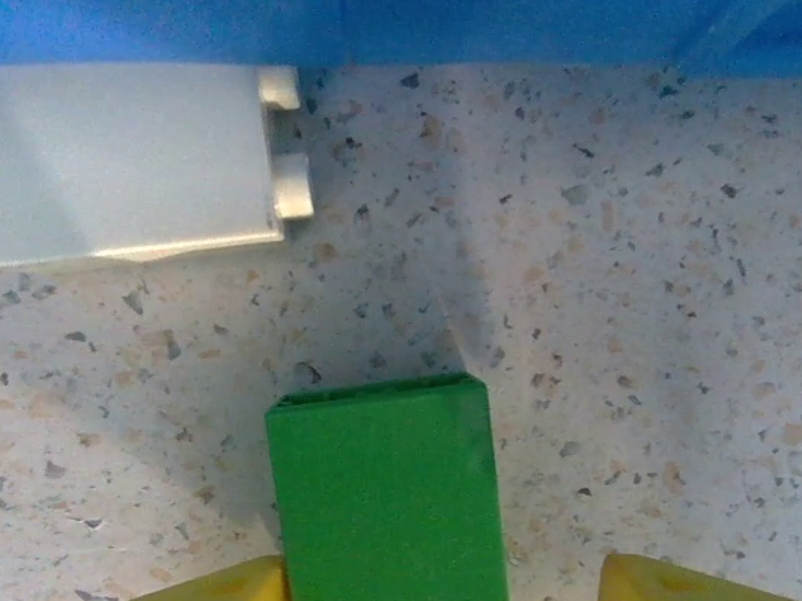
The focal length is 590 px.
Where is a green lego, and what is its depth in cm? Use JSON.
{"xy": [384, 467], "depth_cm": 8.3}
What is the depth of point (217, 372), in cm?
9.5
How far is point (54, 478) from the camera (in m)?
0.093
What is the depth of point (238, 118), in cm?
7.7
